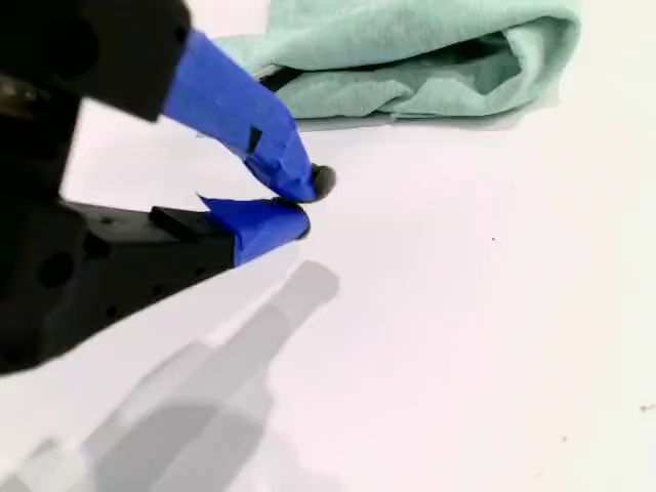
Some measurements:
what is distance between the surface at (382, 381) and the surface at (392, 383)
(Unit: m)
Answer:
0.003 m
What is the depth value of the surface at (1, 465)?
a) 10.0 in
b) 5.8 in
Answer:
b
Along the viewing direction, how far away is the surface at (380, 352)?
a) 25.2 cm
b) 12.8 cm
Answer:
b
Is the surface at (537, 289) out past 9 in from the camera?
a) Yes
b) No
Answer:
b
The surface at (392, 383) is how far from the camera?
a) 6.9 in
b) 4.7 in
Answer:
b
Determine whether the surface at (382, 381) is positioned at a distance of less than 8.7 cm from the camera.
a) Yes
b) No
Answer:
b
